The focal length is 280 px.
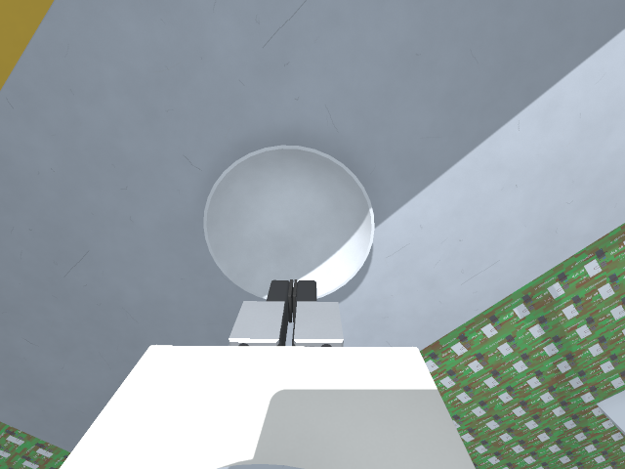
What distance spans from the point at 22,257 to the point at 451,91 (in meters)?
0.50

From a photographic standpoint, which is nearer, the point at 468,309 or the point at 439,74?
the point at 439,74

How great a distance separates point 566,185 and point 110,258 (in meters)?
0.53

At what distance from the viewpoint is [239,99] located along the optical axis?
0.27m

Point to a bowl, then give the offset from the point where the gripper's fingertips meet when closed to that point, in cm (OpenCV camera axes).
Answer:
[288,220], offset (-1.5, -5.2, 14.0)

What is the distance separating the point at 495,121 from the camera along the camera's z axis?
0.28 metres

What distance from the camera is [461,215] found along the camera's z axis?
1.061ft

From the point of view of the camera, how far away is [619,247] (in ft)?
3.84

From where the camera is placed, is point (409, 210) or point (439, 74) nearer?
point (439, 74)

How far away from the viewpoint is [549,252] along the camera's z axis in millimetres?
347

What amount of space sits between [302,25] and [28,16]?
58.5 cm

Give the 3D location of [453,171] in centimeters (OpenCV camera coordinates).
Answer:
(15.2, -6.8, 30.2)

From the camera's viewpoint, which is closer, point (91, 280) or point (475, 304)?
point (91, 280)

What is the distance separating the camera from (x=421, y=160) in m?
0.30

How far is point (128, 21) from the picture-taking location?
0.24 m

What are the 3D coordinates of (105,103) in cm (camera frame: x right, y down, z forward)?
(-19.5, -12.4, 26.6)

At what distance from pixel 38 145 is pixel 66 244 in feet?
0.36

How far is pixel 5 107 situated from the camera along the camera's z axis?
0.869 feet
